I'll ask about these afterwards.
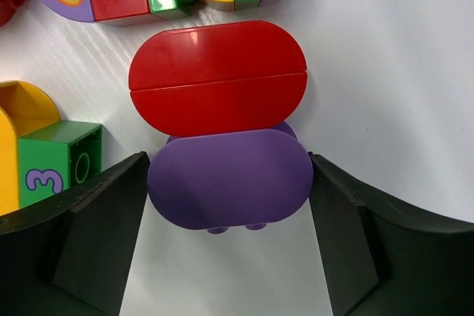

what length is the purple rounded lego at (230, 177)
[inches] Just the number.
2.3
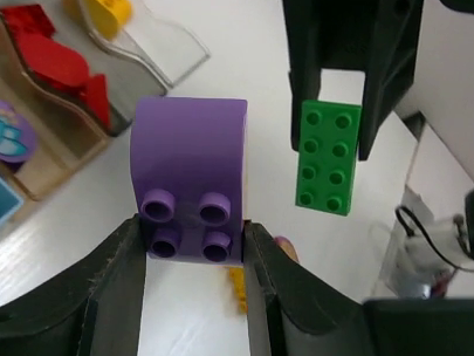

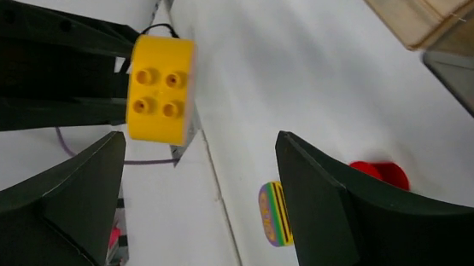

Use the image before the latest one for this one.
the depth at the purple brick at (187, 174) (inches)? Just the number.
4.9
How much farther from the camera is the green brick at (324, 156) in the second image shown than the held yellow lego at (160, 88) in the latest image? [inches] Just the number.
3.2
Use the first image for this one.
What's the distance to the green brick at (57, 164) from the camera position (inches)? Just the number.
4.9
